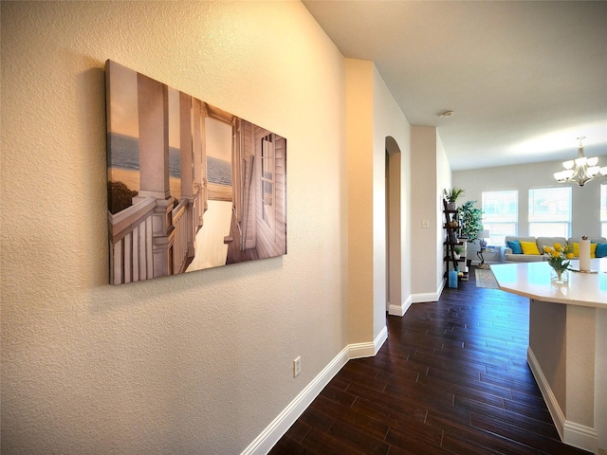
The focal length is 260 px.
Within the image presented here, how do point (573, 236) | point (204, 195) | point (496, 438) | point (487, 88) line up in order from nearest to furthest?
point (204, 195) < point (496, 438) < point (487, 88) < point (573, 236)

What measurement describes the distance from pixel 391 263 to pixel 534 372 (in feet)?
5.77

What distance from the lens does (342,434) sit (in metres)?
1.53

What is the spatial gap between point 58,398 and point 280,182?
1.22m

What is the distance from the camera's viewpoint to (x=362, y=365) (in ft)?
7.44

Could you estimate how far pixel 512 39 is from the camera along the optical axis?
6.82ft

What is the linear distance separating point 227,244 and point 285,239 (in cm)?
44

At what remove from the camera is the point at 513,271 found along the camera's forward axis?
6.81 feet

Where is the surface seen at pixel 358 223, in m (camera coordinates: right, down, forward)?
(0.51, -0.04, 2.35)

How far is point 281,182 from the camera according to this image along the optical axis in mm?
1518

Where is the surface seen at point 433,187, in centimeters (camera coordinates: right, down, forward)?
(206, -64, 404)

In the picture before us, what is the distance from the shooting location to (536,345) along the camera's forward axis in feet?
6.79

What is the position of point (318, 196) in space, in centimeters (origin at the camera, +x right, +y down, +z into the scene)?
(11, -23, 191)

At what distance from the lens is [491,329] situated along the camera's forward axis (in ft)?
9.84

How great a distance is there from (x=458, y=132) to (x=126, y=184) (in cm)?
490

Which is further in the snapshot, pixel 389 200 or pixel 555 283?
pixel 389 200

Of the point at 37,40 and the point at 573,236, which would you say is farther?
the point at 573,236

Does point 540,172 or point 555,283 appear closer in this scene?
point 555,283

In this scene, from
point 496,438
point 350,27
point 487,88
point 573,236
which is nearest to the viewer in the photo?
point 496,438

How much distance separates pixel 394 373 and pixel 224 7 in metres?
2.68

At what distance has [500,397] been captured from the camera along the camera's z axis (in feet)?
6.02

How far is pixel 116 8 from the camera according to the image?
0.81m

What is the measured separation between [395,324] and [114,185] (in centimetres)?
323
